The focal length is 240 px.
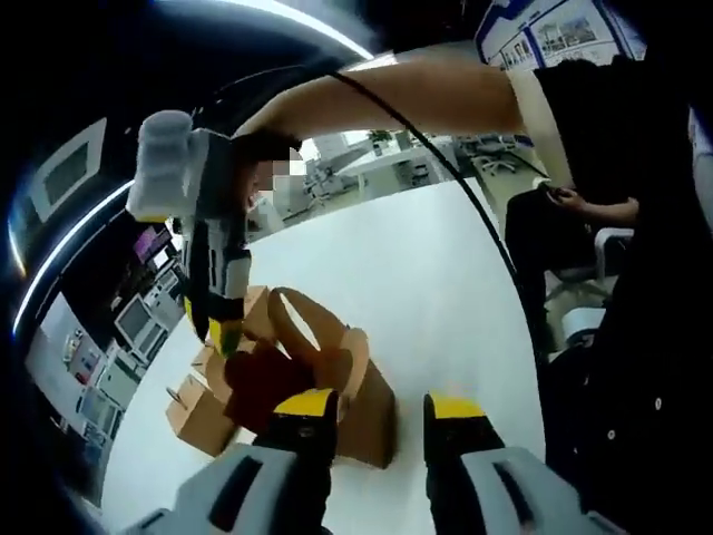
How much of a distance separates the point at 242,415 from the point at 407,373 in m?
0.19

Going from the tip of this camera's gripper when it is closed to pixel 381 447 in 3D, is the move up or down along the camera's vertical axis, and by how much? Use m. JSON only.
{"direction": "down", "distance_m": 0.109}

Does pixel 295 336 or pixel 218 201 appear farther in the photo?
pixel 295 336

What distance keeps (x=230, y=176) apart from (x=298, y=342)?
0.16 m

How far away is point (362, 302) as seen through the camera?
0.41 meters

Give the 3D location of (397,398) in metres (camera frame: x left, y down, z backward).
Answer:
(-0.027, 0.129, -0.252)

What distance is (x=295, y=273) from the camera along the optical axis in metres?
0.62

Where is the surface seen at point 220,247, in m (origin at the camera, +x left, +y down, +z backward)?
(0.107, -0.027, -0.137)

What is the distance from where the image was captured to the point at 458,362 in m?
0.26

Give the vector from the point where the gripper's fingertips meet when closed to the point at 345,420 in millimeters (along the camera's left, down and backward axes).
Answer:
(19, 52, -35)

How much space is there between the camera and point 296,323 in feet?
1.43

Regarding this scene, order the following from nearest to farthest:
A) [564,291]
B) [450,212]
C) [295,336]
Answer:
1. [295,336]
2. [450,212]
3. [564,291]

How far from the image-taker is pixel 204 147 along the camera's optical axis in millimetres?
98

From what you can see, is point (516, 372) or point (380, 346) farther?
point (380, 346)

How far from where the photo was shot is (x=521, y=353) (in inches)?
8.97

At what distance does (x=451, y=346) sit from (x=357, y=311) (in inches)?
7.01

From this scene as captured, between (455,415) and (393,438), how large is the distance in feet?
0.55

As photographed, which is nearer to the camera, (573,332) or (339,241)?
(573,332)

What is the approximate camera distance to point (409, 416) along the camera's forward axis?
22.9cm

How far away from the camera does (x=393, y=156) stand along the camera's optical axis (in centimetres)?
188.5

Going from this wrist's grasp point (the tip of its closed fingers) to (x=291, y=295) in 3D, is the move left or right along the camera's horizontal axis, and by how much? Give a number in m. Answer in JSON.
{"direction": "left", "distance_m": 0.066}

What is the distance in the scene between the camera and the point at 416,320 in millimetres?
335

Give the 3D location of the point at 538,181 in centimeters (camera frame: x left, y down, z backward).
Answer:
(-80.5, -52.0, -85.8)

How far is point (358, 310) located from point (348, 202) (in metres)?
3.74

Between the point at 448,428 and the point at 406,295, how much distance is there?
312 millimetres

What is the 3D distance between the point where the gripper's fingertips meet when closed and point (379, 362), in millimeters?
185

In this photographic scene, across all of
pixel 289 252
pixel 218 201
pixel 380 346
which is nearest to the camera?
pixel 218 201
